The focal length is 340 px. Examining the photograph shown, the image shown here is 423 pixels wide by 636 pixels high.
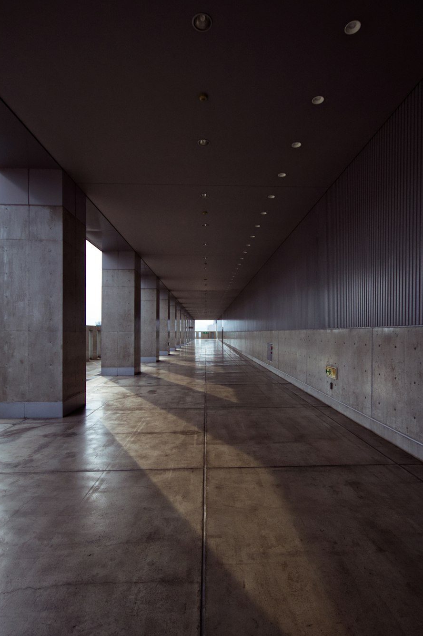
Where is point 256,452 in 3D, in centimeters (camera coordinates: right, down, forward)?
(76, 226, 568)

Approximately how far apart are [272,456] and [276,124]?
19.6 feet

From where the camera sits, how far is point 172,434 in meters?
6.72

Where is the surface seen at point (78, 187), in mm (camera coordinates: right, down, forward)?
(-3567, -3484, 9376)

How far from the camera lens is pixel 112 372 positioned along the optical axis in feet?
51.4

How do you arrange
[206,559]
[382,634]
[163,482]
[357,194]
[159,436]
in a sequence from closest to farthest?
[382,634]
[206,559]
[163,482]
[159,436]
[357,194]

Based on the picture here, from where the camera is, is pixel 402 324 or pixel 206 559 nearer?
pixel 206 559

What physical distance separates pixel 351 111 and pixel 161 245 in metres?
10.1

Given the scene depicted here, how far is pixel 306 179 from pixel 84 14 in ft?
19.8

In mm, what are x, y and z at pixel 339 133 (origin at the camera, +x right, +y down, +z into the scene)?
(2526, -3607, 6911)

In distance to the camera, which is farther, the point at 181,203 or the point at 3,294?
the point at 181,203

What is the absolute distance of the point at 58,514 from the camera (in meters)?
3.77

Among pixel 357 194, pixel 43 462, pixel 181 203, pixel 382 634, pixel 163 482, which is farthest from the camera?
pixel 181 203

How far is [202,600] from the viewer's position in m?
2.50

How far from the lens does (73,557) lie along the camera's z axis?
301 centimetres

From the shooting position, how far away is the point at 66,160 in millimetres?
7997

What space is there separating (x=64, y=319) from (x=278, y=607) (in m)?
7.44

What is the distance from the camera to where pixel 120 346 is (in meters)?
15.6

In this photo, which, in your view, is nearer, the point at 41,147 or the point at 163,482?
the point at 163,482

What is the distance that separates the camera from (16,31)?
4.69 m

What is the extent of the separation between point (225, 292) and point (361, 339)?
26.4m

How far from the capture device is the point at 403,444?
227 inches

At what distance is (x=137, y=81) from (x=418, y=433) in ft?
23.3
